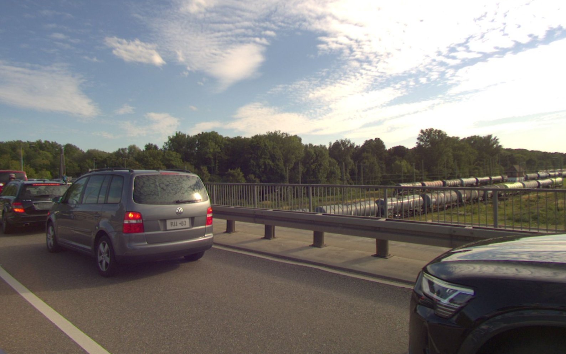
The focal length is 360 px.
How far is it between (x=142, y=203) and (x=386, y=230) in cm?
5514

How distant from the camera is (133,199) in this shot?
199 inches

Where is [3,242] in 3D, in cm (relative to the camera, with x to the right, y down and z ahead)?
(-661, 150, 817)

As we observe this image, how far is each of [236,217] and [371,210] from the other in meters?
3.55

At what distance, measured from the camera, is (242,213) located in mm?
8021

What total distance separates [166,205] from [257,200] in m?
6.58

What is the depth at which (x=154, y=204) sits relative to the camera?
17.1 feet

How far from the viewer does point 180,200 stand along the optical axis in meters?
5.51

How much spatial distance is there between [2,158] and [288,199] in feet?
300

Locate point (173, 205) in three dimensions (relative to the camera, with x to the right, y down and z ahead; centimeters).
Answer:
(-164, 42, 525)

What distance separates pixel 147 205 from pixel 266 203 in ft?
21.8

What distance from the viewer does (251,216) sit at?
308 inches

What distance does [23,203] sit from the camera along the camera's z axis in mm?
9005

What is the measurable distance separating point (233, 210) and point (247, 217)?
0.45 metres

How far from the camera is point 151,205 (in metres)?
5.12

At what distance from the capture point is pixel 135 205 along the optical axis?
501 centimetres

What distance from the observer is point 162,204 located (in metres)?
5.26

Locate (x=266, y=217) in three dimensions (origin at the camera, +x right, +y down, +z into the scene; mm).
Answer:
(-361, 835, 7543)
